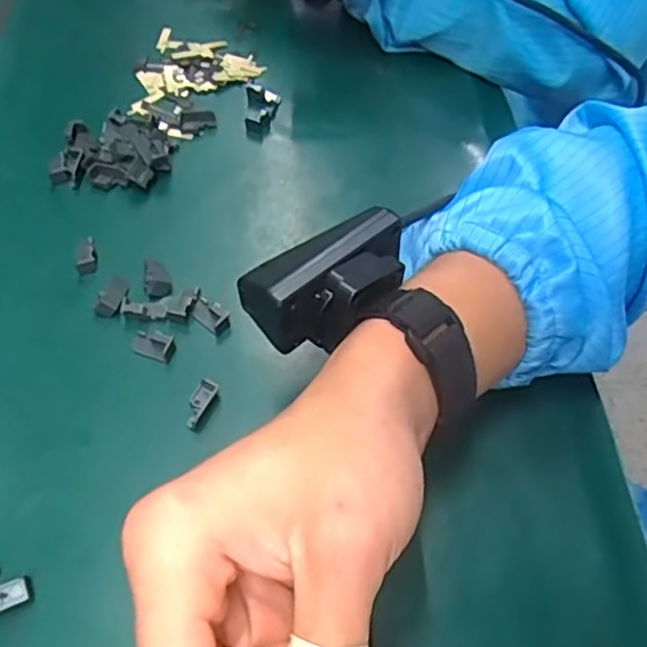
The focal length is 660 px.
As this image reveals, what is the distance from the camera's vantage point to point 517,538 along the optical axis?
27.9 centimetres

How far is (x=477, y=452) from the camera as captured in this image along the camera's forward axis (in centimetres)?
29.5

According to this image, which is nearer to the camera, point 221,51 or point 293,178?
point 293,178

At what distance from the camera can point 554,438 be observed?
0.303 m

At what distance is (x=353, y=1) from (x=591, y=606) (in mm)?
378

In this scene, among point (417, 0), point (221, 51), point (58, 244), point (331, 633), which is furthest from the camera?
point (221, 51)

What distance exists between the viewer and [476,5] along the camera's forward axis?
0.390 meters

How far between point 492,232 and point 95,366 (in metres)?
0.197

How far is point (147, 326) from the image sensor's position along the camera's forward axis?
332 millimetres

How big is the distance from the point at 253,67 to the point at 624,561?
0.354 metres

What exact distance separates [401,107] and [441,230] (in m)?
0.162

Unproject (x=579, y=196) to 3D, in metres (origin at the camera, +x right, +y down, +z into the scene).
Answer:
(0.113, -0.056, 0.289)

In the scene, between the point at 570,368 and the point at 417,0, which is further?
the point at 417,0

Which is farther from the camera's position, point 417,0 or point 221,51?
point 221,51

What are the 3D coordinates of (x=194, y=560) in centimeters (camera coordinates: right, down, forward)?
(-3.4, 6.2, 17.5)

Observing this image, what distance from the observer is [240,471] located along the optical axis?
18.7 centimetres

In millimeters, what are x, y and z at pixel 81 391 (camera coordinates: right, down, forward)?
(-116, 33, 317)

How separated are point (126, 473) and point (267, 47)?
0.297 meters

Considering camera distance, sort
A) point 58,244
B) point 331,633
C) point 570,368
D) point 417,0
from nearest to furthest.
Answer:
point 331,633 < point 570,368 < point 58,244 < point 417,0

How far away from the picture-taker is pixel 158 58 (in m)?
0.438

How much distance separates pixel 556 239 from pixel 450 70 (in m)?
0.216

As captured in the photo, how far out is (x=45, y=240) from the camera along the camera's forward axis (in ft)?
1.191

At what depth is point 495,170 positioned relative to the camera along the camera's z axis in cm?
30.2
